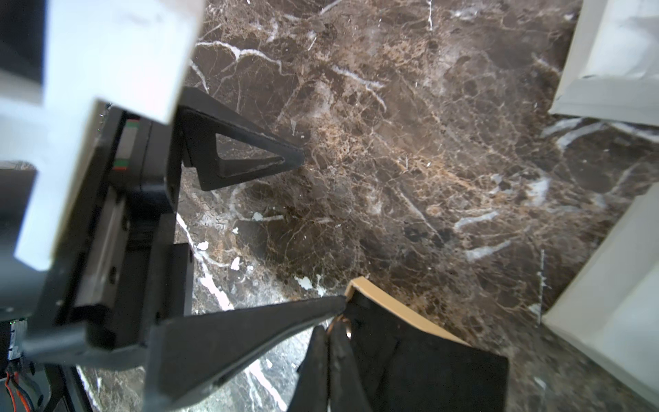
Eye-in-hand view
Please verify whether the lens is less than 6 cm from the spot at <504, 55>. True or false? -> False.
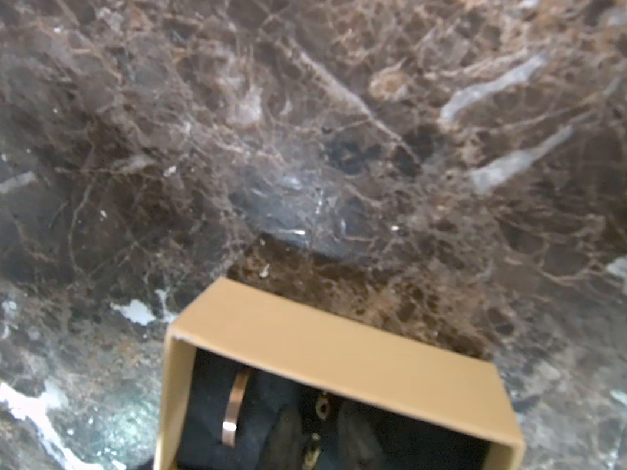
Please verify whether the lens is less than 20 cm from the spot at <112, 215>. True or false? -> True.
